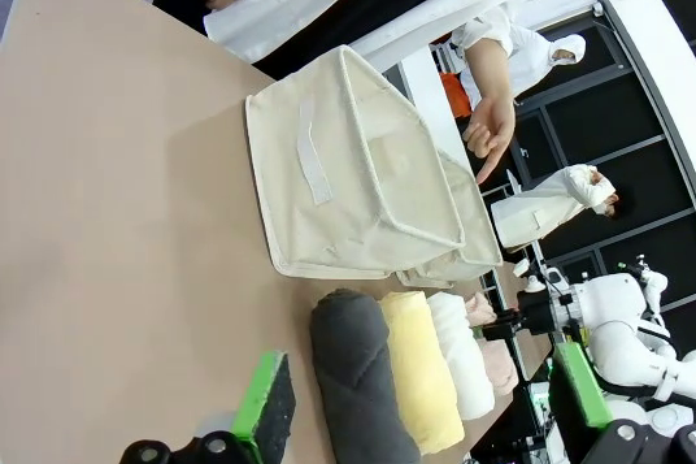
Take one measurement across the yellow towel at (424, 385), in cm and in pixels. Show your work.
Physical size: about 21.1 cm
Opposite edges: (405, 293), (438, 452)
Size in the image = sqrt((438 - 405)^2 + (452 - 293)^2) = 162 px
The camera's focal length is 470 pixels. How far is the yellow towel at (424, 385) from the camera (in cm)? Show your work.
Depth = focal length * physical size / size in the image = 470 * 21.1 / 162 = 61.2 cm
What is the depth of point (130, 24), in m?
0.364
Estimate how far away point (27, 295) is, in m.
0.212
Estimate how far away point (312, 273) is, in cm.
51.4
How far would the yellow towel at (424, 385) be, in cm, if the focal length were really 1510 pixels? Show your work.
Depth = focal length * physical size / size in the image = 1510 * 21.1 / 162 = 196.7 cm
